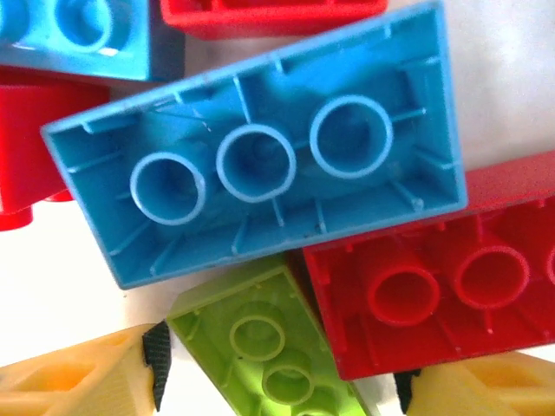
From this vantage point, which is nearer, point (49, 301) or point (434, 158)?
point (434, 158)

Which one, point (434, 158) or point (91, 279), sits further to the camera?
point (91, 279)

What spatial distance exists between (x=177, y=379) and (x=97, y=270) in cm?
4.1

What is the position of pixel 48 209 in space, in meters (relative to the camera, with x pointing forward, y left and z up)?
(0.085, 0.058, 0.001)

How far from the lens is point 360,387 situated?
8.9 cm

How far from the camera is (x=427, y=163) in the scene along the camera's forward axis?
0.208ft

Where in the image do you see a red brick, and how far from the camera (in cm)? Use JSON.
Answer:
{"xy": [408, 295], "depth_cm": 7.0}

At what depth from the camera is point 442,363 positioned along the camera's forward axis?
0.225ft

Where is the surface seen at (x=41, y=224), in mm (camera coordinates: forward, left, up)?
(87, 61, -3)

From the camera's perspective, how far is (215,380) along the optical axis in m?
0.083

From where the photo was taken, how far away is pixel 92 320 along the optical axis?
0.096 metres

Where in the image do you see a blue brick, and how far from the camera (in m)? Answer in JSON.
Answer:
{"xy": [260, 147], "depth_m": 0.069}

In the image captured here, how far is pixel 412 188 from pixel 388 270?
16mm

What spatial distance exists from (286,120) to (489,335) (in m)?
0.060

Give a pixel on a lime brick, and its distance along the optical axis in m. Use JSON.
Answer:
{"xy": [260, 347], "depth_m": 0.082}

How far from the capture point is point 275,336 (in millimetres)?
82

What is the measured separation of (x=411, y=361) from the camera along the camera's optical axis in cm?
7.1

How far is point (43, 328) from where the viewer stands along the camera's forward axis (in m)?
0.098

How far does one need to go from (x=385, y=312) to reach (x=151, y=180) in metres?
0.052
